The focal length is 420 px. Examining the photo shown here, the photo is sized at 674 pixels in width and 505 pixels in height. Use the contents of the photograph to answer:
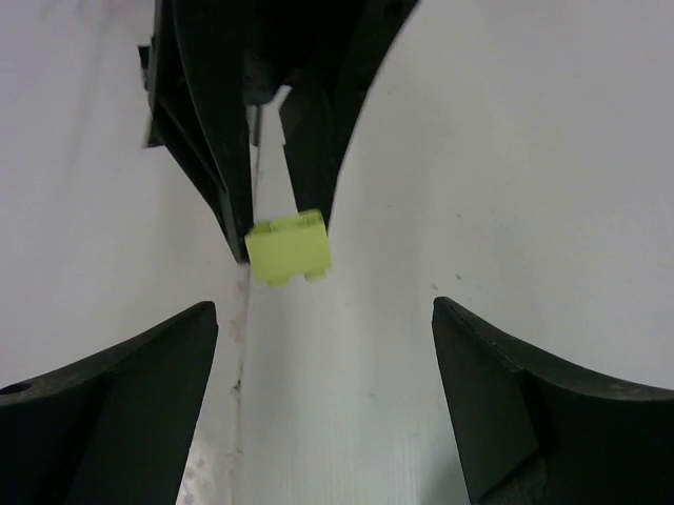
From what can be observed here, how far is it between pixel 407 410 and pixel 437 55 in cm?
43.6

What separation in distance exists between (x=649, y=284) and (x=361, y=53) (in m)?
0.417

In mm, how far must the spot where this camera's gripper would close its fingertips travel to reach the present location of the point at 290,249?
29

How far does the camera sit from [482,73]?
1.724 ft

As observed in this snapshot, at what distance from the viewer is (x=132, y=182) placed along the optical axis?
0.437 m

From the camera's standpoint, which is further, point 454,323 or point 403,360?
point 403,360

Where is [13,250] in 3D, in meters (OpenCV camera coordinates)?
(-0.318, -0.004, 0.401)

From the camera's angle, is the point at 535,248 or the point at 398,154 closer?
the point at 535,248

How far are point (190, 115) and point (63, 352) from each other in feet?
0.994

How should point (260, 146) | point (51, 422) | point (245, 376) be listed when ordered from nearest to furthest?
1. point (51, 422)
2. point (245, 376)
3. point (260, 146)

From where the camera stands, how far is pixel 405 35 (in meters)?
0.547

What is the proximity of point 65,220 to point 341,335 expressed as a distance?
301 mm

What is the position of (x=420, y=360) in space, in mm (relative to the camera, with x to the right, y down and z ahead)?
(74, 96, 379)

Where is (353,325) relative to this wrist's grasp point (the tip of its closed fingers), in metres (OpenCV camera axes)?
(0.018, 0.046, 0.240)

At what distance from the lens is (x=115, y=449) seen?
3.21 inches

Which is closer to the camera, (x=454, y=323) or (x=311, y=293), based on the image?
(x=454, y=323)

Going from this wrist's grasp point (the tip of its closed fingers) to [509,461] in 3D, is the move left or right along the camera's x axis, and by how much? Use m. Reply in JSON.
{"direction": "right", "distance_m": 0.039}

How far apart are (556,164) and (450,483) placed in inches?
14.07

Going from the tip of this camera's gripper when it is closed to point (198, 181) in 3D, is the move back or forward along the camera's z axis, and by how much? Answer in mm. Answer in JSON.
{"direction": "forward", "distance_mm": 38}

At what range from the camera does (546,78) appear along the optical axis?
0.526 m

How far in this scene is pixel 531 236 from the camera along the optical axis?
0.434m

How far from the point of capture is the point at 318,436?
350 millimetres

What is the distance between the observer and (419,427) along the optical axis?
356mm

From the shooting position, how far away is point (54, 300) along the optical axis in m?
0.383

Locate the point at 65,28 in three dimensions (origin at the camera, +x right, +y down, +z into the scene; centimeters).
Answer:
(-34.8, -28.9, 52.4)

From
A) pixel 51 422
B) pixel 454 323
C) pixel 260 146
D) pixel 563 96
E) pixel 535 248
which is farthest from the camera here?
pixel 563 96

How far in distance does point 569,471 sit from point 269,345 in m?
0.335
